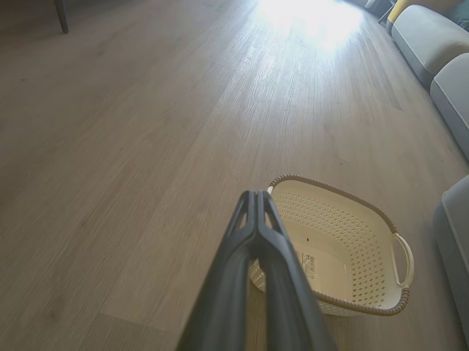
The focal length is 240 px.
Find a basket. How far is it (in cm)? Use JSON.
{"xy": [344, 235], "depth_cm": 59.1}
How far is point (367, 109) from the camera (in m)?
1.180
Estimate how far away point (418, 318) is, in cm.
56.2
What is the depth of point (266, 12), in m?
1.656
